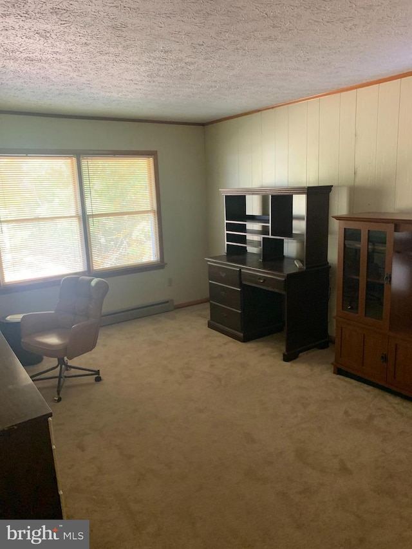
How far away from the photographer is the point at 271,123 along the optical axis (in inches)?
178

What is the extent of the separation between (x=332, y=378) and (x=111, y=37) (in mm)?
2967

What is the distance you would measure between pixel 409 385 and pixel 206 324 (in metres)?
2.44

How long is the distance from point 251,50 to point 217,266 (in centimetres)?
240

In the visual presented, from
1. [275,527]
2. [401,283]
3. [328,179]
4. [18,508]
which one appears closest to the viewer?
[18,508]

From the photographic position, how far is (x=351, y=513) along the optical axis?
2053 mm

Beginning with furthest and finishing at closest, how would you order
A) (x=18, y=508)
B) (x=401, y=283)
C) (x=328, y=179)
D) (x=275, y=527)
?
(x=328, y=179)
(x=401, y=283)
(x=275, y=527)
(x=18, y=508)

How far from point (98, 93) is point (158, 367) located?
2496 mm

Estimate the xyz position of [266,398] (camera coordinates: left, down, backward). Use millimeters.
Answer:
(-469, 964, -3191)

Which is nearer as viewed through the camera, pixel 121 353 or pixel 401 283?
pixel 401 283

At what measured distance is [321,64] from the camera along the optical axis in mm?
2891

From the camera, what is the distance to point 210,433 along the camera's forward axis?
277 cm

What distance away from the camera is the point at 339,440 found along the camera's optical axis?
2633mm

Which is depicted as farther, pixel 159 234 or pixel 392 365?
pixel 159 234

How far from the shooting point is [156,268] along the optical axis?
17.7 feet

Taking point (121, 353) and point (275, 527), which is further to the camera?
point (121, 353)

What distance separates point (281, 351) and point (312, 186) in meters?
1.63

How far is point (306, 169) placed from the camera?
13.9 feet

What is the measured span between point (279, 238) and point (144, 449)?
2430 millimetres

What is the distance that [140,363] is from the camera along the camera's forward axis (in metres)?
3.91

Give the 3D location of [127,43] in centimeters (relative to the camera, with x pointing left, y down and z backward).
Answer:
(44, -130, -230)

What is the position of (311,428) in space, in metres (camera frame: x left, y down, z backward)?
(-0.72, 1.04, -2.77)

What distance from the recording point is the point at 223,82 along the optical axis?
10.8 ft
